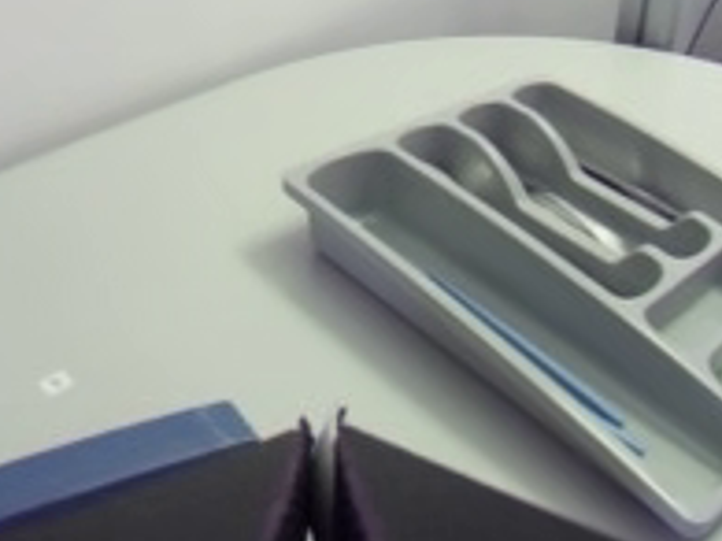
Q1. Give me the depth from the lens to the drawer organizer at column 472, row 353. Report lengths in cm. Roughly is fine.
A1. 50 cm

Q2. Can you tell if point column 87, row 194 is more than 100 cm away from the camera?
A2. no

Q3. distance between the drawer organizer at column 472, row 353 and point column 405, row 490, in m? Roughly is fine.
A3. 0.43 m

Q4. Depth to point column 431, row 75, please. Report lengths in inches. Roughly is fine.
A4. 33 in

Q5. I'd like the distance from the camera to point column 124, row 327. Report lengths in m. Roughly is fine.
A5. 0.54 m

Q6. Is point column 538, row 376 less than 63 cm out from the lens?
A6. yes

